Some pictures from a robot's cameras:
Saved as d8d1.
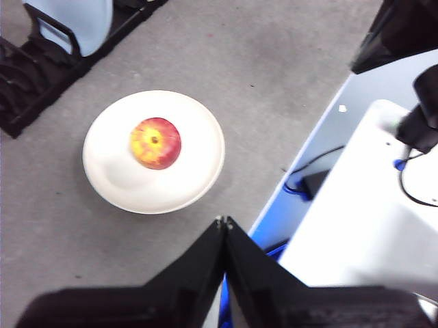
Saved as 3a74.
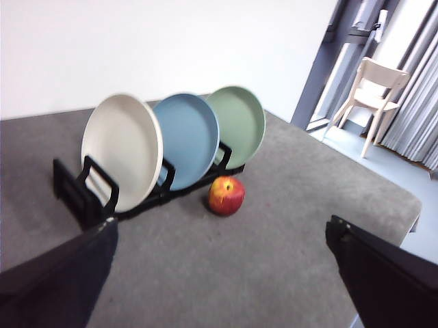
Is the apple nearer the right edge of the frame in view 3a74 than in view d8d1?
yes
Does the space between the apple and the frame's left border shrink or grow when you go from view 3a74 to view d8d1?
shrink
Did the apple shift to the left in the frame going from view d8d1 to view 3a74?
no
